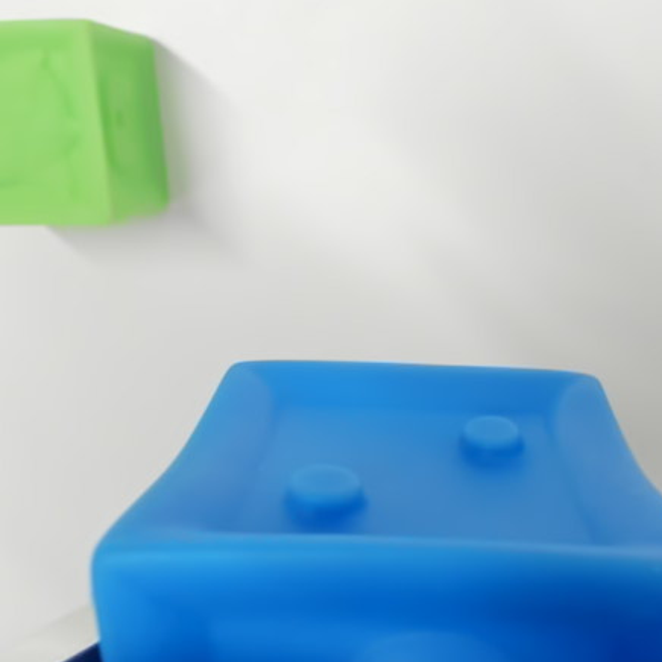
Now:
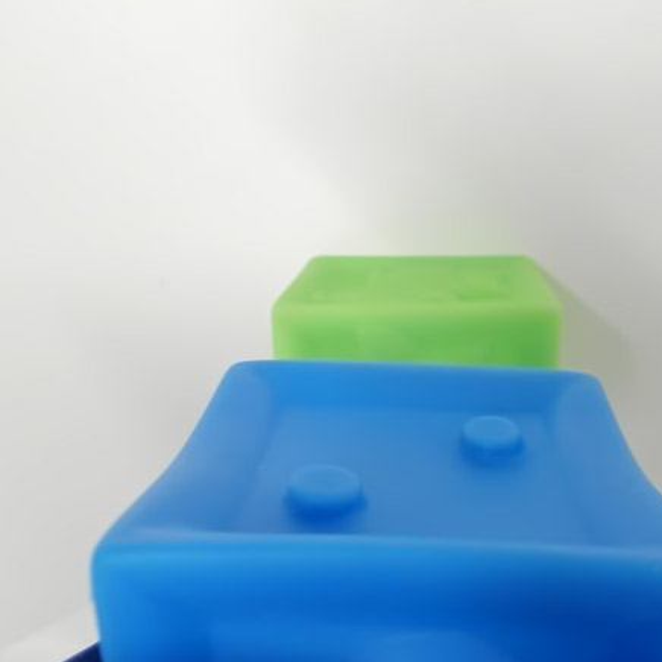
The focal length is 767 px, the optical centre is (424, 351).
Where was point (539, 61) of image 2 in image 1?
out of view
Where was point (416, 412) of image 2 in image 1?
moved
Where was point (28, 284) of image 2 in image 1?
out of view
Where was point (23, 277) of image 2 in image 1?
out of view
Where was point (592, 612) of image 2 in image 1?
on the gripper
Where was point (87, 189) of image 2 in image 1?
out of view
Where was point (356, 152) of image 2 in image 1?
out of view
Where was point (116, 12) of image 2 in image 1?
out of view
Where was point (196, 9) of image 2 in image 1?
out of view
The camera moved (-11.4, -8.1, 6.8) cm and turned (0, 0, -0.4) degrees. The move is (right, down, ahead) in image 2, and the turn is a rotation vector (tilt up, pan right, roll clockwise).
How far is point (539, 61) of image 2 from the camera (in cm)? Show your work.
Same point in image 1: out of view, so can't triangulate
Estimated depth ≈ 17.3 cm
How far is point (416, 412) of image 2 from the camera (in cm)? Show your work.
Same point in image 1: it moved, so can't triangulate
Estimated depth ≈ 10.1 cm
